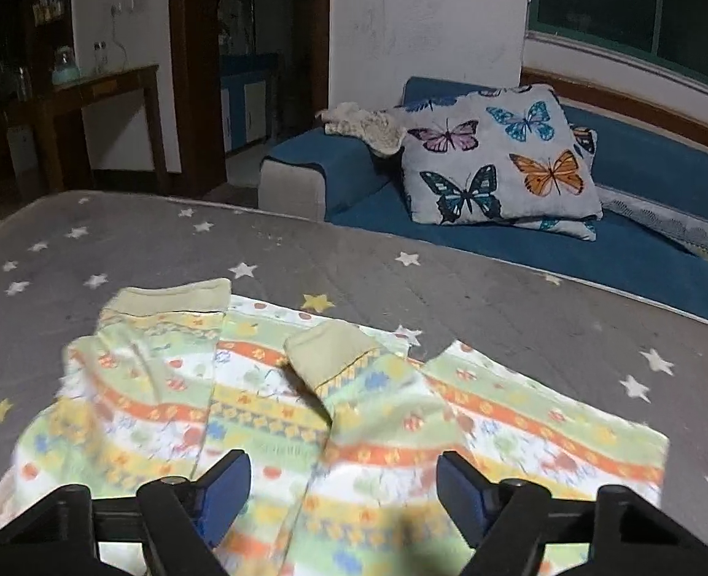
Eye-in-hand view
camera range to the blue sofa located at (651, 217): 140.7 centimetres
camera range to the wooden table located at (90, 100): 173.6 centimetres
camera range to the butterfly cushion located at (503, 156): 128.5 centimetres
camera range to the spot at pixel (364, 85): 179.9 centimetres
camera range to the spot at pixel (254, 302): 33.6 centimetres
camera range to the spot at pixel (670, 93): 165.3 centimetres
